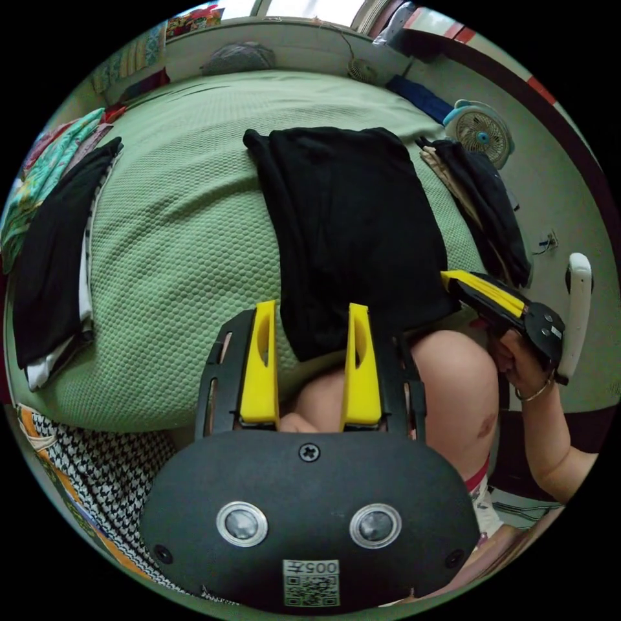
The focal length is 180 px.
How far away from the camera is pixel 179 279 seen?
0.17 metres

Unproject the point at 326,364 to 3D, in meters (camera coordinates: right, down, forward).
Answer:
(0.014, 0.056, 0.204)

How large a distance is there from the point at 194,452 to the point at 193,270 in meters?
0.18

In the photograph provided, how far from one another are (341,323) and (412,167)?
316mm

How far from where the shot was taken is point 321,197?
19.8 centimetres

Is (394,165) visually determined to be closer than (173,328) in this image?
No

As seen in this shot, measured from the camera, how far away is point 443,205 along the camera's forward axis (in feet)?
0.92

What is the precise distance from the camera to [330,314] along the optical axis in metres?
0.19

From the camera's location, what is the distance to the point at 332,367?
0.678 feet

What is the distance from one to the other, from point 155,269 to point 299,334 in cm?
18.6

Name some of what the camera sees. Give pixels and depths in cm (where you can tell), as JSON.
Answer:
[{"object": "black t-shirt", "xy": [349, 226], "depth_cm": 20.0}, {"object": "small fan", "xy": [482, 132]}, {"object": "green bed cover", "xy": [181, 226], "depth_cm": 17.1}]

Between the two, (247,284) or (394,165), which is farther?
(394,165)

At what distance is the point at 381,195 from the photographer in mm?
218

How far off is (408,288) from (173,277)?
0.28m

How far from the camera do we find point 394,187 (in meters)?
0.23

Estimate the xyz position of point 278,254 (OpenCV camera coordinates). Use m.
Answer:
(-0.040, -0.068, 0.194)

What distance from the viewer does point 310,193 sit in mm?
195

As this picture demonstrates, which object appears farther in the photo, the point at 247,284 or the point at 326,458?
the point at 247,284
